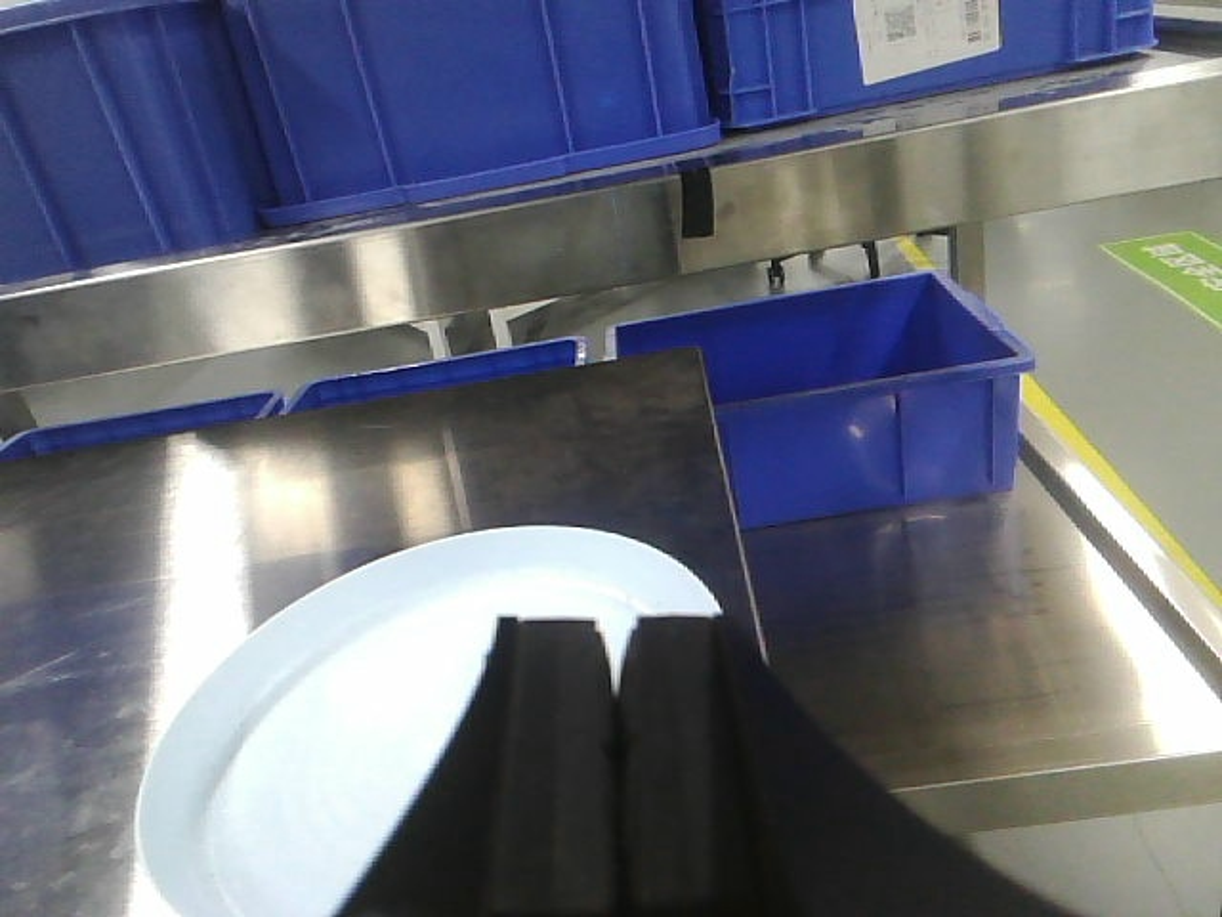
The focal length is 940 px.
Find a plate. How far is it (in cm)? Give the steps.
Location: (291, 765)
Edge pixels: (154, 881), (603, 531)
Apparent size = sqrt((603 - 154)^2 + (881 - 531)^2) = 569 px
Physical size ≈ 18.4 cm
Distance from the camera = focal length * physical size / apparent size = 940 * 18.4 / 569 = 30.4 cm
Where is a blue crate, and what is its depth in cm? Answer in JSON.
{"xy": [867, 396], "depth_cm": 110.4}
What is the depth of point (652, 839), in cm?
8.1
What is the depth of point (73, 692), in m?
0.375
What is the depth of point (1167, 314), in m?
2.222
